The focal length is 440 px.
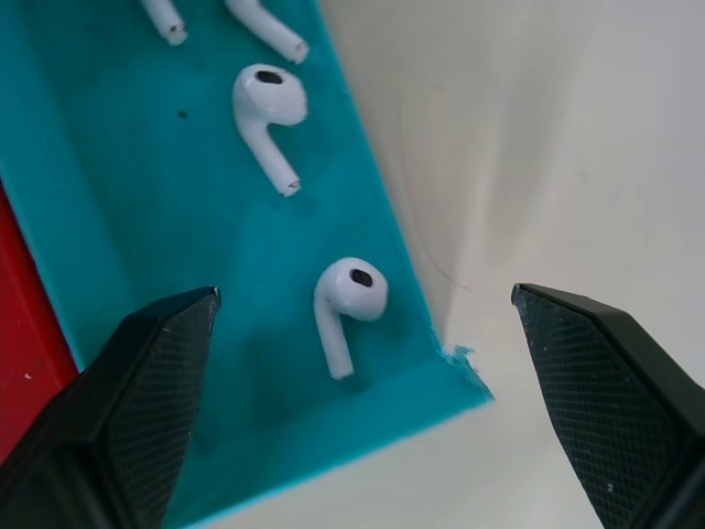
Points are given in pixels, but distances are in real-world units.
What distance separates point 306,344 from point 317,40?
90mm

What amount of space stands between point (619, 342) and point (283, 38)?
113 mm

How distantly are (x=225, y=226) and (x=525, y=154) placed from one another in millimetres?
98

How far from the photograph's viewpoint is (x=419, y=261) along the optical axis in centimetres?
13.6

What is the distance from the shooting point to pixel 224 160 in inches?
4.91

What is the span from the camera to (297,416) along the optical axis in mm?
120

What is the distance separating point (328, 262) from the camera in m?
0.128

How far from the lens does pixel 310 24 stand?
0.425 ft

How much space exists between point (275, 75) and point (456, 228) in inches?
2.77

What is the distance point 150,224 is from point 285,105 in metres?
0.050

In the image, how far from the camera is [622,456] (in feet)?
0.217

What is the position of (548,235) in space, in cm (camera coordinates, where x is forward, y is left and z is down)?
(14.3, -6.6, -0.9)

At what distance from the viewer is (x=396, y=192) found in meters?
0.136

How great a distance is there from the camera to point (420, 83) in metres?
0.138

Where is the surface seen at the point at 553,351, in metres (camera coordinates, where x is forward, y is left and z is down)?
(0.086, -0.041, 0.017)

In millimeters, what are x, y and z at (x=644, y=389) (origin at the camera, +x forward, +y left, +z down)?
(62, -42, 18)

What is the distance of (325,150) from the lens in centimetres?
12.9

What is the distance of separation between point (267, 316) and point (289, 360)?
0.014 metres
